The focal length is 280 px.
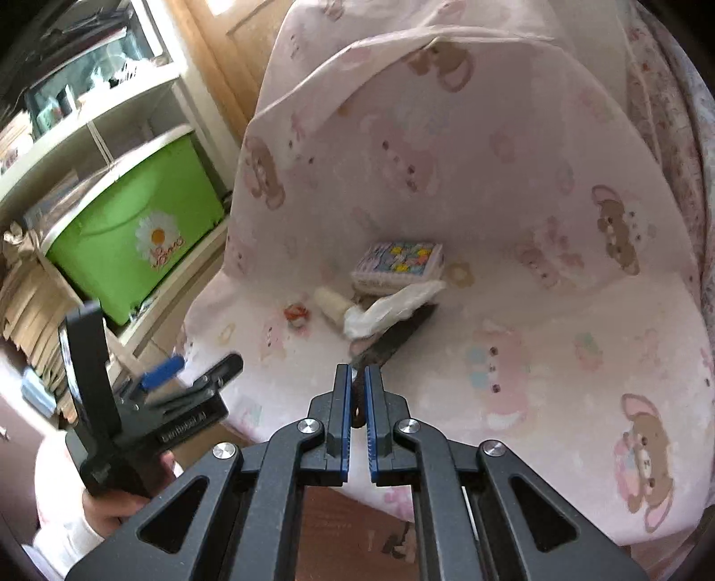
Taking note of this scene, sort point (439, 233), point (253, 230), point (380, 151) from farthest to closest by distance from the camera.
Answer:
point (253, 230)
point (439, 233)
point (380, 151)

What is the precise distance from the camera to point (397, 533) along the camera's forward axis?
393 mm

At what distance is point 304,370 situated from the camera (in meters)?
0.23

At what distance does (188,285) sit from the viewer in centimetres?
50.7

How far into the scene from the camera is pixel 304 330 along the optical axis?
0.26 meters

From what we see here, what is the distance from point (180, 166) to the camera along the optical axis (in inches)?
18.83

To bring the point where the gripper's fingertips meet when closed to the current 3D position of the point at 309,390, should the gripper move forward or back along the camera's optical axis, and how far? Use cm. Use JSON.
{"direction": "forward", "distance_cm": 8.0}

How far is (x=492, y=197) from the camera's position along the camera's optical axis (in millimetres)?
198

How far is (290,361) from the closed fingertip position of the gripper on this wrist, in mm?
127

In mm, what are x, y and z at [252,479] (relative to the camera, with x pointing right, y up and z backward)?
(-30, -51, -62)

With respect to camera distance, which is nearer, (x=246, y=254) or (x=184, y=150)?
(x=246, y=254)

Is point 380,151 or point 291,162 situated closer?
point 380,151

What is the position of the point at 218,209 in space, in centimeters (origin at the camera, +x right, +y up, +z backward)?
(-35.2, 23.2, -61.0)

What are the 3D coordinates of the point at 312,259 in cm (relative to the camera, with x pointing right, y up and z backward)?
(-5.4, 5.0, -32.6)

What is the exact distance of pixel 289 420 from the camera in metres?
0.19

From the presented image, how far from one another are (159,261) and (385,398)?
599 millimetres

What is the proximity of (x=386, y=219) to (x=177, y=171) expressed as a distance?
53.3 cm

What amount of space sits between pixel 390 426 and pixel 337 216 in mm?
243

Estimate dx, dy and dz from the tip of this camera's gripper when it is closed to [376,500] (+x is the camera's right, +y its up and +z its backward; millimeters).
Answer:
(10, -83, -3)

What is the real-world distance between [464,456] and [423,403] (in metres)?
0.10

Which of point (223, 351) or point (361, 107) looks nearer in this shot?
point (361, 107)

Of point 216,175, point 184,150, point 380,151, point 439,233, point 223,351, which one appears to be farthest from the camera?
point 216,175

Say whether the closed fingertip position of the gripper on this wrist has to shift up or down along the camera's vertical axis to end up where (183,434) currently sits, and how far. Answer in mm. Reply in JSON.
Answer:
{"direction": "down", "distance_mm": 45}

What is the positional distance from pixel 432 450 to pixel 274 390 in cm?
18.3

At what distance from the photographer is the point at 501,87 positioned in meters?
0.13

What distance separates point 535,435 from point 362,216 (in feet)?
0.79

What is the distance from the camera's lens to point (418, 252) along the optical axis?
23.7cm
